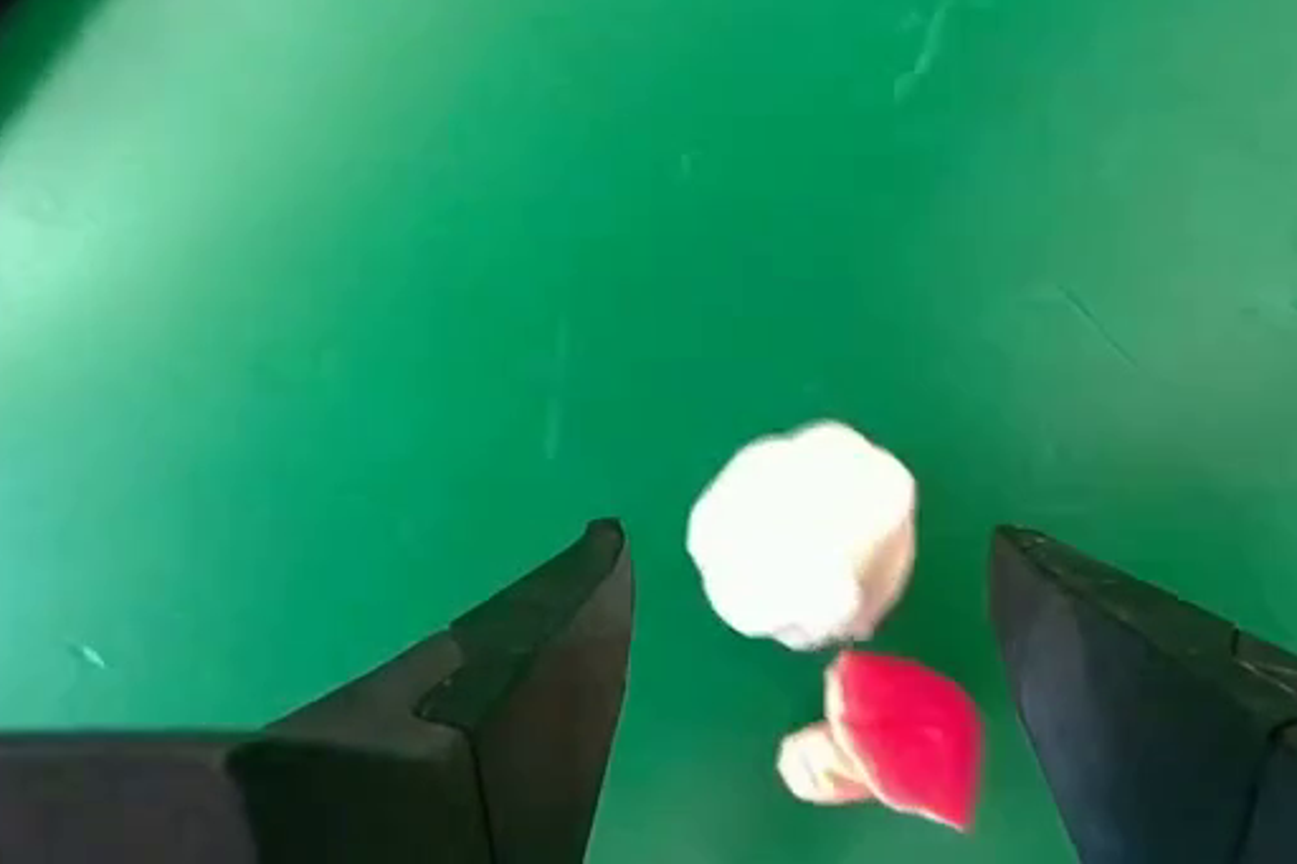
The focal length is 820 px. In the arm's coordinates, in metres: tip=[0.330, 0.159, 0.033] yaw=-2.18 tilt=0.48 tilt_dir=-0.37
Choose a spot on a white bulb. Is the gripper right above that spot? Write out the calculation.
White bulb: pixel (801, 533)
Going straight down, the gripper lands at: (822, 548)
Gap right in the picture ≈ -0.003 m
Gap up in the picture ≈ 0.003 m
Picture right, in the arm's axes = (cos(yaw), sin(yaw)) = (cos(-2.18), sin(-2.18)) = (-0.572, -0.820)
Picture up, in the arm's axes = (-sin(yaw), cos(yaw)) = (0.820, -0.572)
Move = gap right × picture right + gap up × picture up = -0.003 × (-0.572, -0.820) + 0.003 × (0.820, -0.572) = (0.004, 0.001) m
Goal = tip + move = (0.330, 0.159) + (0.004, 0.001) = (0.334, 0.160) m
Distance to move = √(0.004² + 0.001²) = 0.004 m
Lined up (within 0.02 m)? 0.004 < 0.02, so yes
